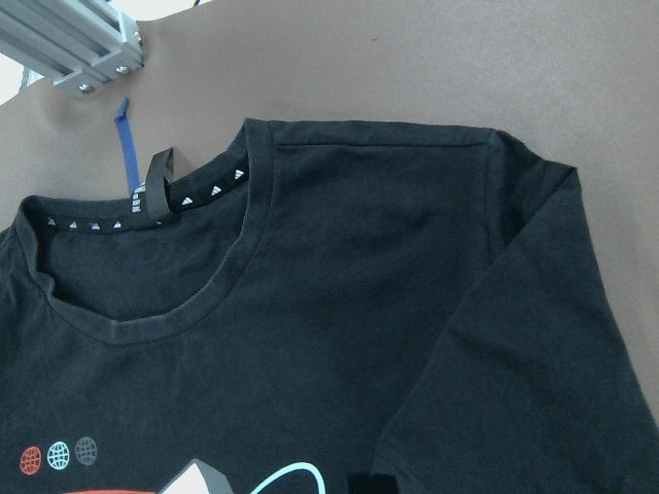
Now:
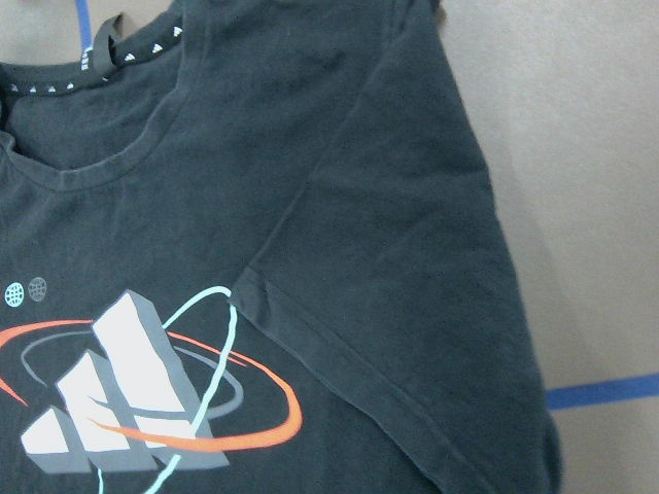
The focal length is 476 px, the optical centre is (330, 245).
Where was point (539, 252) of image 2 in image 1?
out of view
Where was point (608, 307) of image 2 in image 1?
out of view
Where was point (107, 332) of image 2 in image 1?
out of view
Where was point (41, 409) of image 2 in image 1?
out of view
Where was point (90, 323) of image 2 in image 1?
out of view
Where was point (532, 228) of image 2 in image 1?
out of view
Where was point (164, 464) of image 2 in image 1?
out of view
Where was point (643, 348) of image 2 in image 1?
out of view
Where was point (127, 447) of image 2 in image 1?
out of view
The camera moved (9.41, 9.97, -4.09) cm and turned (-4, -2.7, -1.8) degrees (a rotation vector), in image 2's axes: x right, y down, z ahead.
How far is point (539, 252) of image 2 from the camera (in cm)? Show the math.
Match in image 1: out of view, so can't triangulate
Depth ≈ 24.0 cm
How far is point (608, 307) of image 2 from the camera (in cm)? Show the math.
Match in image 1: out of view, so can't triangulate
Depth ≈ 22.7 cm
